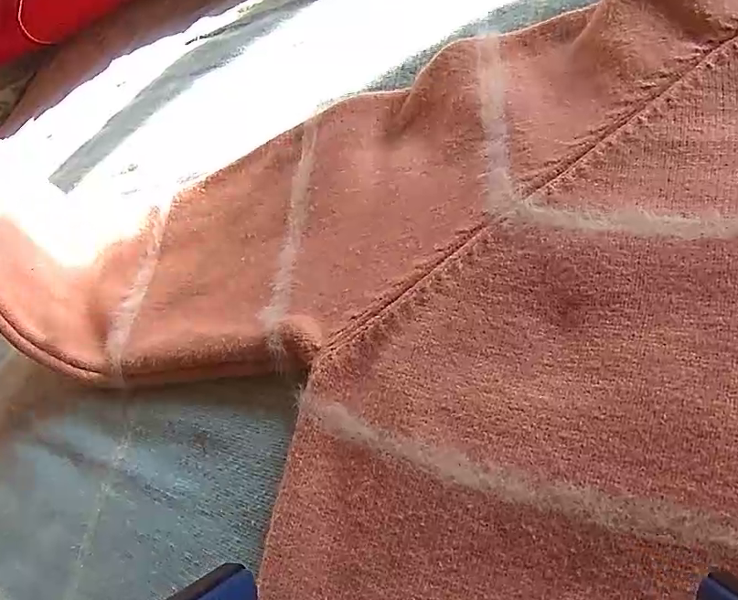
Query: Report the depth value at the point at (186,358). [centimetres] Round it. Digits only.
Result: 30
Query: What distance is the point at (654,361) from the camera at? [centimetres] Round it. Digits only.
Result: 18
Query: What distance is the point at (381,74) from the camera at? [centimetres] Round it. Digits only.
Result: 35
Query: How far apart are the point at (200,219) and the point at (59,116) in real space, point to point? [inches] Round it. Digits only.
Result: 18
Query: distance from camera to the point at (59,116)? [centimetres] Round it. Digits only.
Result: 69
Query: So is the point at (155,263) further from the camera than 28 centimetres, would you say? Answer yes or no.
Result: Yes.
